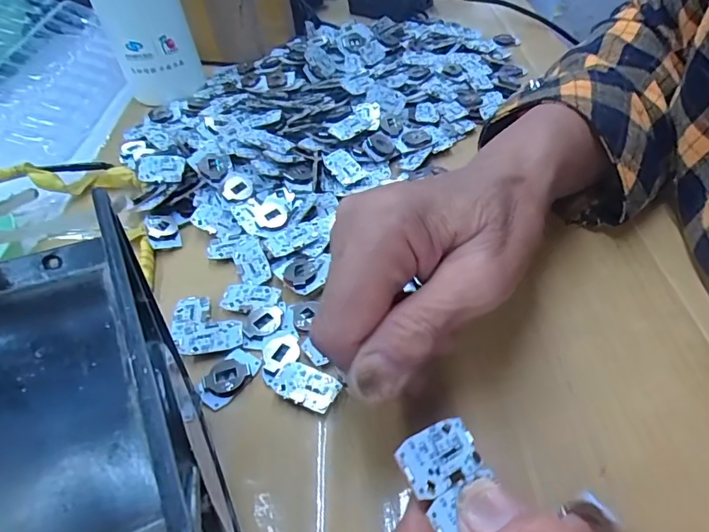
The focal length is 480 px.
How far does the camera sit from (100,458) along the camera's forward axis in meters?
0.096

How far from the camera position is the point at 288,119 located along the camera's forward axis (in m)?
0.356

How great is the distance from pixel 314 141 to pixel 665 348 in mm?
250

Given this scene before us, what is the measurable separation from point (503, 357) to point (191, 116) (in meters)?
0.316

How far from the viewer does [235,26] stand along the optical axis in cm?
43.8

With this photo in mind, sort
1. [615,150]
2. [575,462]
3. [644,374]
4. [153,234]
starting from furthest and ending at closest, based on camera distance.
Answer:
[153,234], [615,150], [644,374], [575,462]

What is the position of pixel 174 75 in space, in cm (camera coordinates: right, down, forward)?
(-15.0, -16.1, 42.2)

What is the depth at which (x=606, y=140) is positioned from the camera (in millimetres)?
235

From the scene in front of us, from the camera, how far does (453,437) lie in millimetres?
154

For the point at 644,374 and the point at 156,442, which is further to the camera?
the point at 644,374

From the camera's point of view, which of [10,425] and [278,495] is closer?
[10,425]

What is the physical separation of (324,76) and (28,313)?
0.350 metres

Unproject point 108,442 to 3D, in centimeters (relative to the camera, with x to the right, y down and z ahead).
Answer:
(-4.7, 3.4, 9.7)

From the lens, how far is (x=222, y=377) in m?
0.232

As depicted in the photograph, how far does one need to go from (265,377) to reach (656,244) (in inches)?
8.90

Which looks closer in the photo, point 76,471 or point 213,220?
point 76,471

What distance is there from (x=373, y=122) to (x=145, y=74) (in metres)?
0.204

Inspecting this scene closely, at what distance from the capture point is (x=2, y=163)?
0.385 metres

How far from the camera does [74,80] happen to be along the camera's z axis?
0.452m

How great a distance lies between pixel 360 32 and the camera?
0.449 metres

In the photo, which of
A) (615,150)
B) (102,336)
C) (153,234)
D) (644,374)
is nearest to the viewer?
(102,336)

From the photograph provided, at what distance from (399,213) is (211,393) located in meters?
0.129

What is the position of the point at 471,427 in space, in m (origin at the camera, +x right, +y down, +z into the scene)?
(0.052, 0.071, 0.206)
